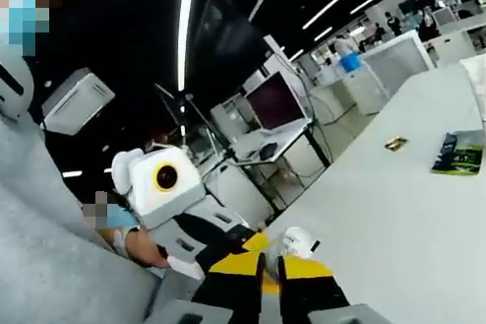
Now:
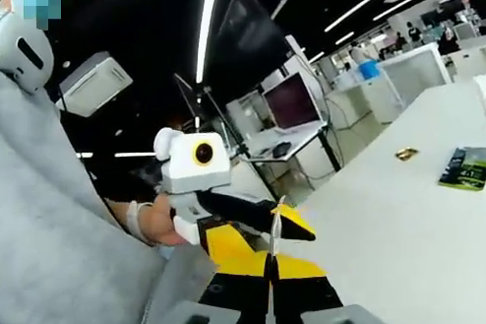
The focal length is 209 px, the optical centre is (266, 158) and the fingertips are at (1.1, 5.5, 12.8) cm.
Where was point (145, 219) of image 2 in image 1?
[132, 242]
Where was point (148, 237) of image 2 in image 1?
[138, 258]
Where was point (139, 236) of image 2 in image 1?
[129, 257]
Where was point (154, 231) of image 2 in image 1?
[143, 254]
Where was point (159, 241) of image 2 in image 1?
[150, 263]
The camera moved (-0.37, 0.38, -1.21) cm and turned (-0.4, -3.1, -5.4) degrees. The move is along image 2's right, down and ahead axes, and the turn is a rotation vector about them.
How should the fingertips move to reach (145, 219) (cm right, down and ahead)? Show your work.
Same point in image 1: (132, 242)
Lens distortion: too large to triangulate
Depth by eye ≈ 25.0 cm
Right of the camera ≈ -17.2 cm
Down from the camera ≈ 8.6 cm
Offset = (right, down, depth) − fingertips = (-17.2, 8.6, 25.0) − (1.1, 5.5, 12.8) = (-18.3, 3.1, 12.2) cm
Between the fingers? no
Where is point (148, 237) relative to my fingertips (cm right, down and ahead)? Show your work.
Same point in image 1: (138, 258)
Lens distortion: too large to triangulate
Depth by eye ≈ 25.4 cm
Right of the camera ≈ -17.4 cm
Down from the camera ≈ 11.7 cm
Offset = (right, down, depth) − fingertips = (-17.4, 11.7, 25.4) − (1.1, 5.5, 12.8) = (-18.5, 6.2, 12.6) cm
Between the fingers? no
